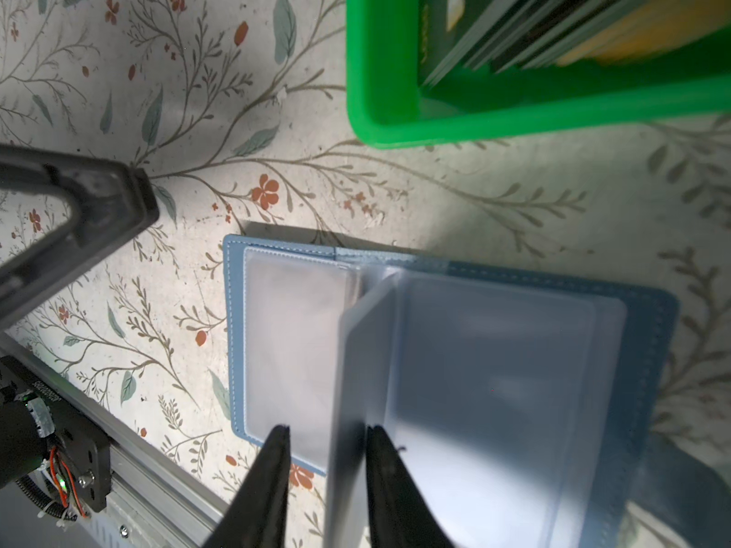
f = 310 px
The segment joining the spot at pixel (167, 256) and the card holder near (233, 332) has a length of 7 centimetres.
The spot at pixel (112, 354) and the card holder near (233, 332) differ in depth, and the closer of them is the card holder near (233, 332).
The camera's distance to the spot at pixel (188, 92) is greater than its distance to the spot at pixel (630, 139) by 5 centimetres.
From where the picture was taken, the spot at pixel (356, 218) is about 13 centimetres away.
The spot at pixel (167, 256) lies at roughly 17 centimetres from the camera.
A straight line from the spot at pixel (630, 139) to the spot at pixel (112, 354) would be 30 centimetres long.
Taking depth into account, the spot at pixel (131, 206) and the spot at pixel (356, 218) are 8 centimetres apart.
